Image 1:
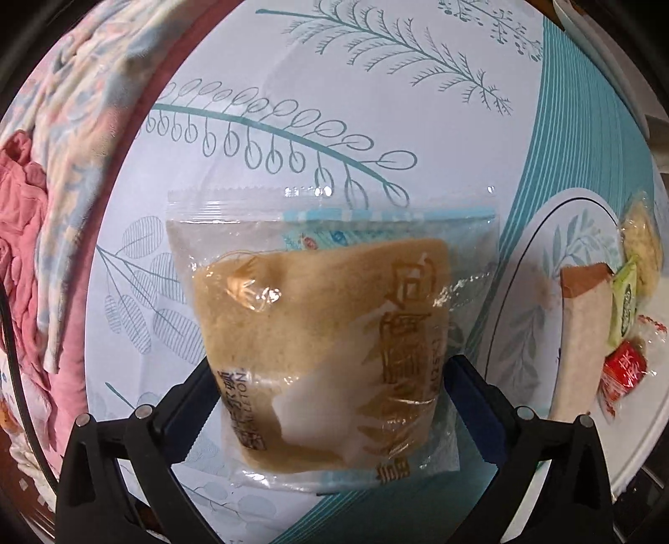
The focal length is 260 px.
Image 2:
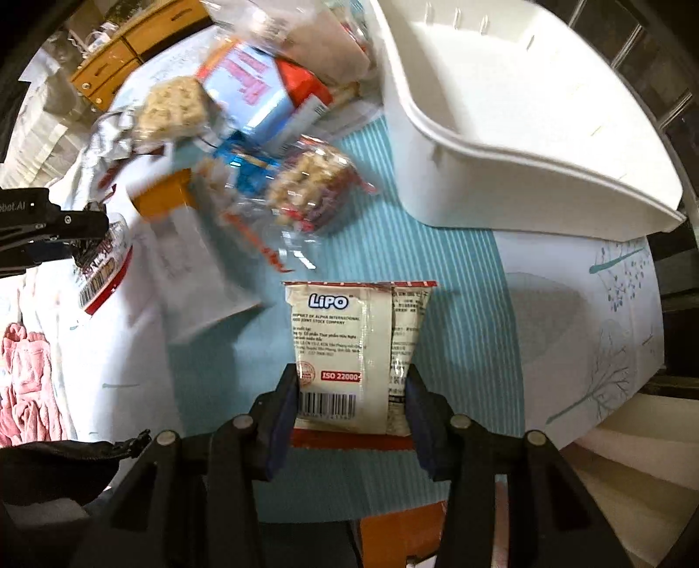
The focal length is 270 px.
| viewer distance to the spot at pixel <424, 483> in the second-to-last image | 11.2 centimetres |
